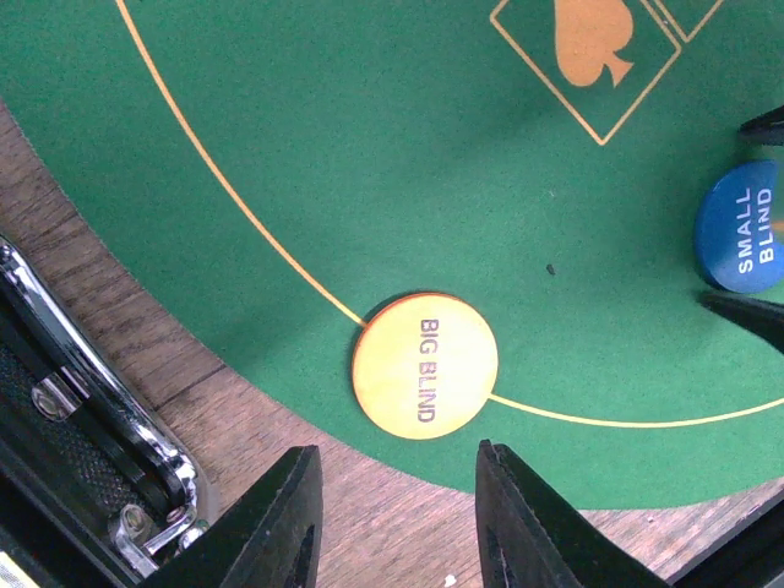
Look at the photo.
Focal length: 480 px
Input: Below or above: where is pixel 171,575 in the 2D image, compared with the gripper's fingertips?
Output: Below.
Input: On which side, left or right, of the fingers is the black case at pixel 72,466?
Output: Left.
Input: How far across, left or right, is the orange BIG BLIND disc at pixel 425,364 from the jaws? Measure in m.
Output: 0.009 m right.
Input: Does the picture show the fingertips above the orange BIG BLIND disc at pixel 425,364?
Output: No.
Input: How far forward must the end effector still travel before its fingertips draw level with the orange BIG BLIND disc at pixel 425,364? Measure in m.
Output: 0.061 m.
